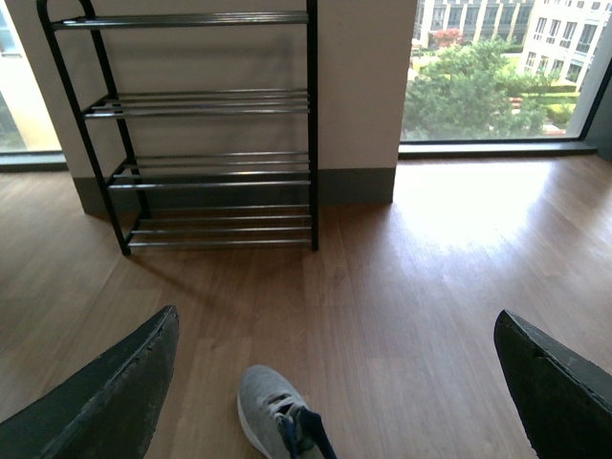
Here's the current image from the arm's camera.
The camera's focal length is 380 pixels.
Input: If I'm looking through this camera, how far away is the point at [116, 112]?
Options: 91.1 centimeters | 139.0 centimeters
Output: 91.1 centimeters
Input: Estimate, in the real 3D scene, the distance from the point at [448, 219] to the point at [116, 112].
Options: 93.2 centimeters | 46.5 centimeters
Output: 93.2 centimeters
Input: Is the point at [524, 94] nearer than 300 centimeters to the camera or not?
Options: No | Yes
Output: Yes
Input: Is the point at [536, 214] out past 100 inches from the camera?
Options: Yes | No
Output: No
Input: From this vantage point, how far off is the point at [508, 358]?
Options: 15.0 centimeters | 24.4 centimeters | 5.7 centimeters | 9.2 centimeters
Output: 9.2 centimeters
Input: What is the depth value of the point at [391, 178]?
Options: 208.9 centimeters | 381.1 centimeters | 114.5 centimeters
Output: 114.5 centimeters
